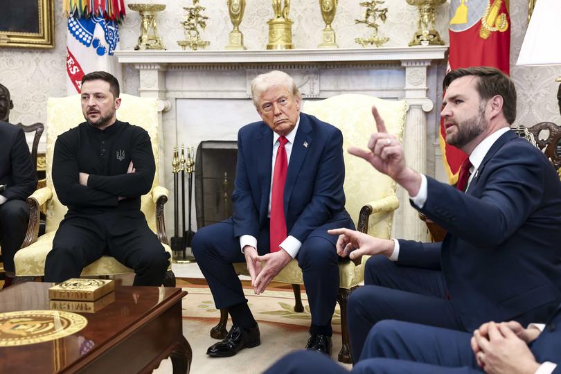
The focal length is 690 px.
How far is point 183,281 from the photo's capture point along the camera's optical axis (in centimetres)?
462

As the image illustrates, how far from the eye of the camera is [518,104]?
483 cm

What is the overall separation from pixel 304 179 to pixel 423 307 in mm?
1157

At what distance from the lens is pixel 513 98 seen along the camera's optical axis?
2.10 meters

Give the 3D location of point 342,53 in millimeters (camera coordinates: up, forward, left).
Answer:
(943, 4867, -438)

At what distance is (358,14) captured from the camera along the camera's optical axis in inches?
200

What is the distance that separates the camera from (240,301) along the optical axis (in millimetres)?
3211

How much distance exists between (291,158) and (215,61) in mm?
2140

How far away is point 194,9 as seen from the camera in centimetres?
511

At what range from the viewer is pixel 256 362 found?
121 inches

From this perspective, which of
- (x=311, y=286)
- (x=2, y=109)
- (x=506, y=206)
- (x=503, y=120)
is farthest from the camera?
(x=2, y=109)

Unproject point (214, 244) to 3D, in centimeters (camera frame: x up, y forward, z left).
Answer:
(-26, 319, 31)

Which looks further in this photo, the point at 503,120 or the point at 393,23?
the point at 393,23

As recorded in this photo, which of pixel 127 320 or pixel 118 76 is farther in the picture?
pixel 118 76

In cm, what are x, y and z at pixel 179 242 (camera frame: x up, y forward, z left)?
(-44, 546, 80)

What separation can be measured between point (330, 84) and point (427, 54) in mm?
768

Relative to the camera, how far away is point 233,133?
5.40 metres

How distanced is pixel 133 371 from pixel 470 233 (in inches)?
43.7

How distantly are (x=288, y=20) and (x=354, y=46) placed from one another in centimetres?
52

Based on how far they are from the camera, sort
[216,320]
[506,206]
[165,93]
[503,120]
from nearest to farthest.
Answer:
[506,206]
[503,120]
[216,320]
[165,93]

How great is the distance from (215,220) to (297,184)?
8.13 ft

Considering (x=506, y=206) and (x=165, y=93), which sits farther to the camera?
(x=165, y=93)

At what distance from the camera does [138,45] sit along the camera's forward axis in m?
5.27
